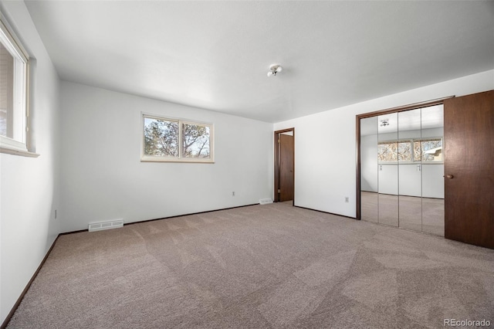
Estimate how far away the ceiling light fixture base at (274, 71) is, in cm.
254.9
